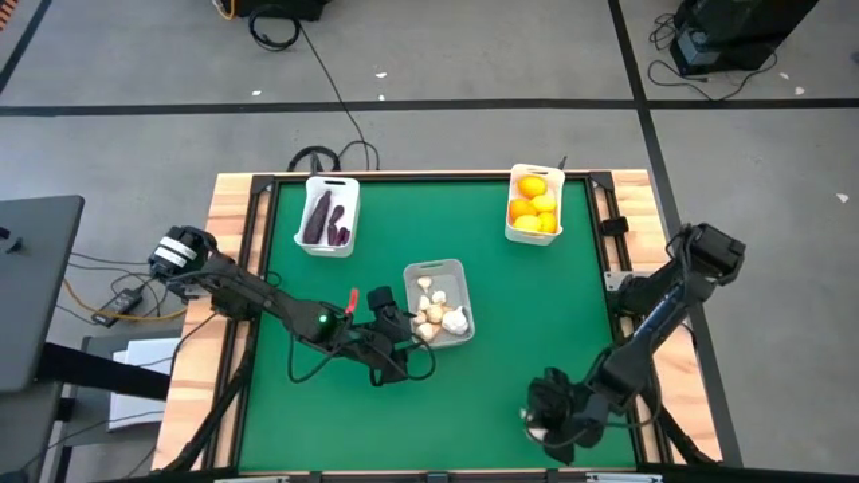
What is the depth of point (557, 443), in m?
0.760
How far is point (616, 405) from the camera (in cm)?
70.8
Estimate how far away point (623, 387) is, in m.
0.704
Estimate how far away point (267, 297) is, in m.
0.696
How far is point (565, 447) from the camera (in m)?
0.763
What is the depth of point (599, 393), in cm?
71.6
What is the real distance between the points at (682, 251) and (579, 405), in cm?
30.2
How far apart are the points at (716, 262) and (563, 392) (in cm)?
34.6
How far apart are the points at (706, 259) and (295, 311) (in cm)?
67.3
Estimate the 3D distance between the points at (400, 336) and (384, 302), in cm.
9.4
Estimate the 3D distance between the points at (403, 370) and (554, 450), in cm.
30.3
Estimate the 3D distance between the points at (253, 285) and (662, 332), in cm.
65.5
